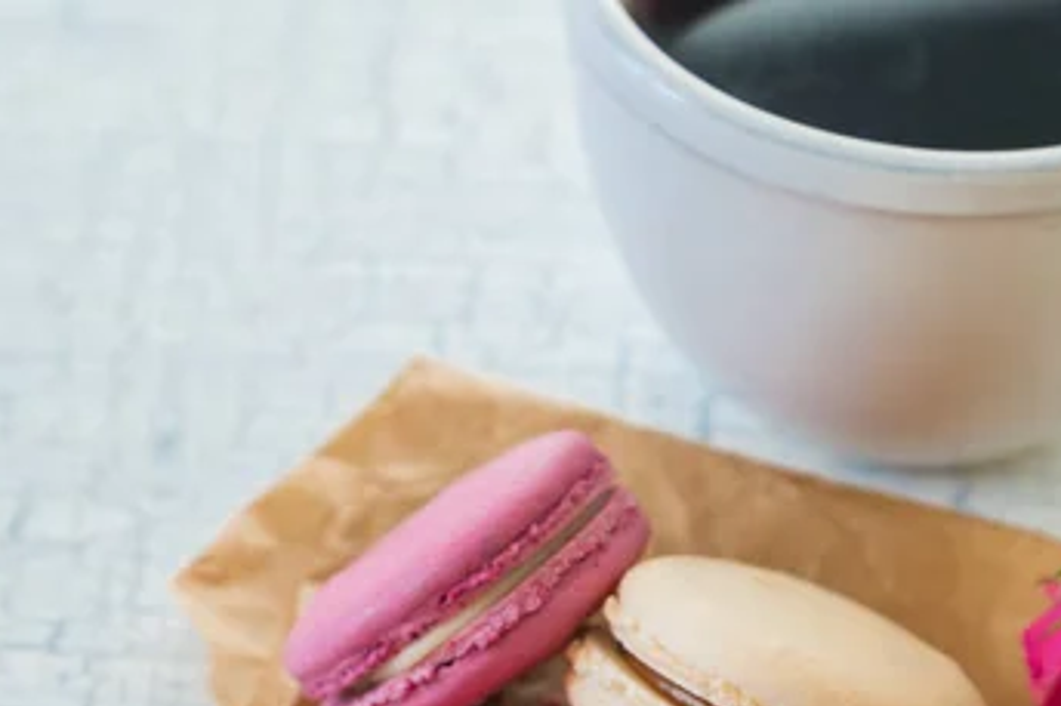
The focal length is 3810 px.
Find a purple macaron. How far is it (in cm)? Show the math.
Position in the image: (467, 593)
Edges: (319, 704), (615, 479)
Apparent span = √((615 − 319)² + (704 − 479)²) = 372 px
Actual span ≈ 3.9 cm
Depth = focal length × actual span / apparent span = 3810 × 3.9 / 372 = 39.9 cm
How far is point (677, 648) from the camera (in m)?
0.389
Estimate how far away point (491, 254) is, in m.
0.485
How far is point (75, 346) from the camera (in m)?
0.472
